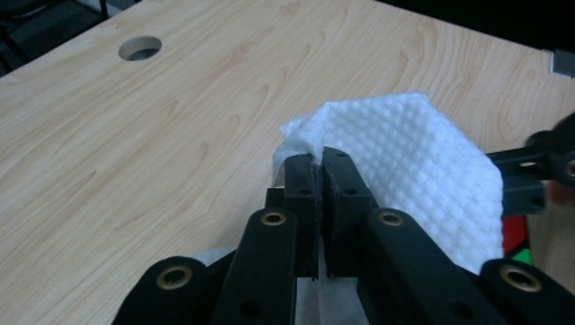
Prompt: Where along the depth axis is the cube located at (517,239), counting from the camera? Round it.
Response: ~0.21 m.

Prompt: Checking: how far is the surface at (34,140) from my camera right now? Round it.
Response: ~0.27 m.

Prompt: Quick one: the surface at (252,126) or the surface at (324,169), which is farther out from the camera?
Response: The surface at (252,126).

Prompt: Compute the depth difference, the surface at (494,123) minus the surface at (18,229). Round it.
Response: ~0.05 m.

